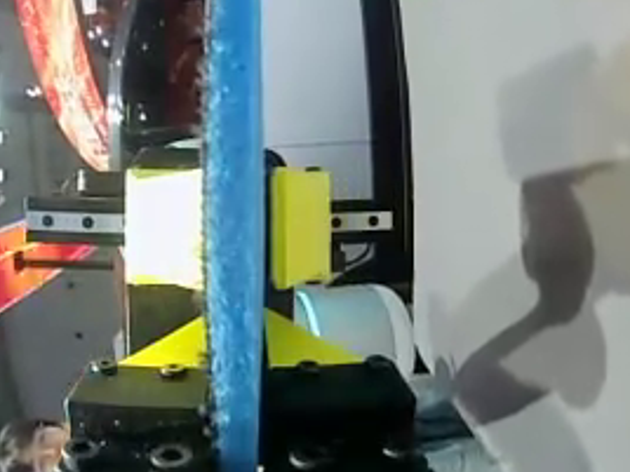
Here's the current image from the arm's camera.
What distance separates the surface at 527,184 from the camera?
0.48 meters
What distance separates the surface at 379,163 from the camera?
2.58 meters
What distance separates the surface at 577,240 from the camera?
0.40 meters
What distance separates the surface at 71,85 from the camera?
6.00 meters
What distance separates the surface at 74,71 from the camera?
5.95 meters
